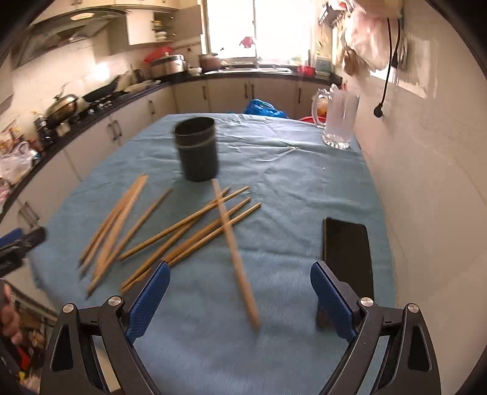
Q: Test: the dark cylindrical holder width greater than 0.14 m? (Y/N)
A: N
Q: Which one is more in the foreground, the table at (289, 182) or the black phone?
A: the black phone
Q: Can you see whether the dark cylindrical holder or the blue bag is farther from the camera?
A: the blue bag
